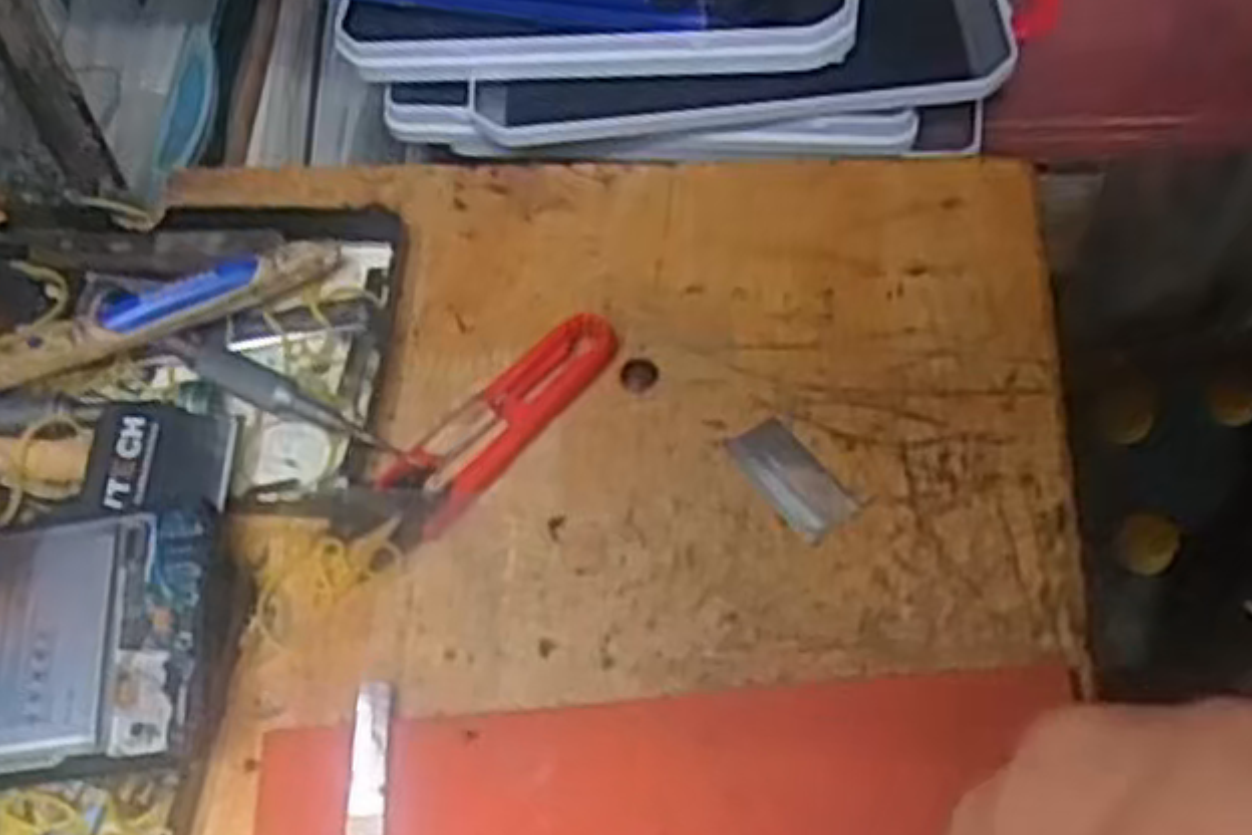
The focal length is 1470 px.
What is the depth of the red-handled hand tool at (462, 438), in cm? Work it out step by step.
Edge pixels: (344, 537), (615, 329)
Actual size across the line of sight ~ 9.9 cm
Size in pixels = sqrt((615 - 344)**2 + (537 - 329)**2) = 342 px
Depth = focal length * actual size / size in pixels = 1470 * 9.9 / 342 = 42.6 cm
